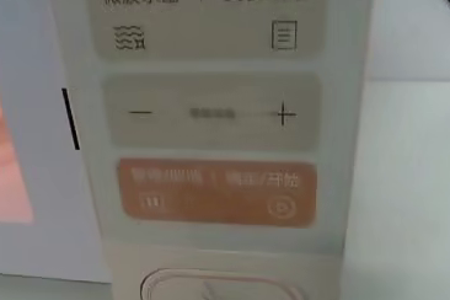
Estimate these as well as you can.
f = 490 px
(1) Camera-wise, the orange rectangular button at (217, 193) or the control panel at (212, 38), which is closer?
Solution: the control panel
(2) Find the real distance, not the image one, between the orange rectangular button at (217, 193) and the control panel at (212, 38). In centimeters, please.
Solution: around 4.9 cm
